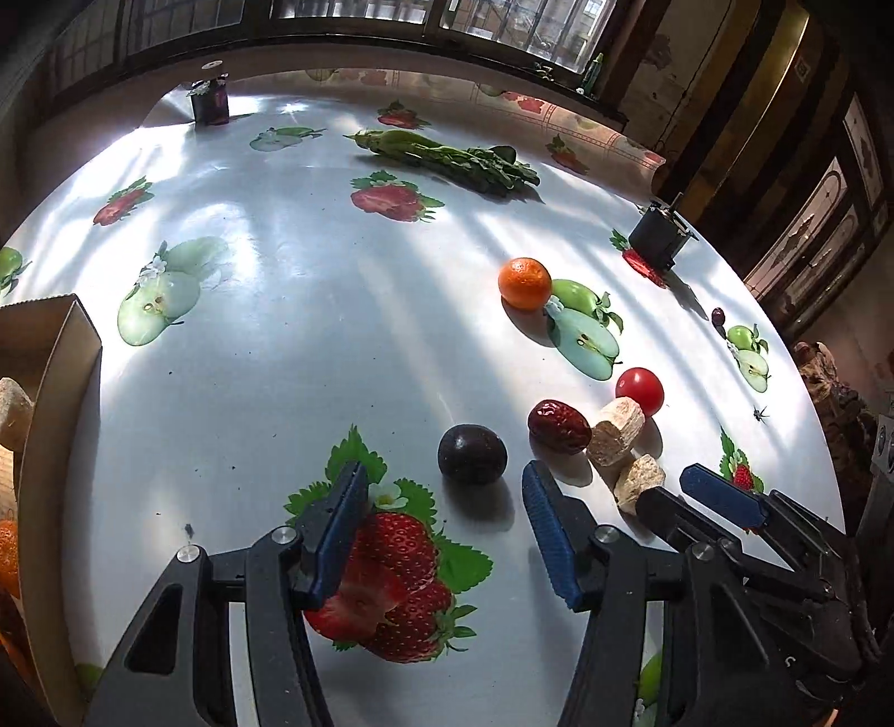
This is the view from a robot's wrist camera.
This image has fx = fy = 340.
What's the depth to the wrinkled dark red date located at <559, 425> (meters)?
0.148 meters.

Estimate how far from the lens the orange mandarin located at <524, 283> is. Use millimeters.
191 millimeters.

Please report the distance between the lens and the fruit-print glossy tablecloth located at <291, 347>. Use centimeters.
15.2 centimeters.

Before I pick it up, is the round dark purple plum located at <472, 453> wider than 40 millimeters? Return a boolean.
False

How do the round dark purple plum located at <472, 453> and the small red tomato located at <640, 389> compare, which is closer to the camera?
The round dark purple plum.

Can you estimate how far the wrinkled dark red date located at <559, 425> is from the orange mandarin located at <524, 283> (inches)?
3.5 inches.

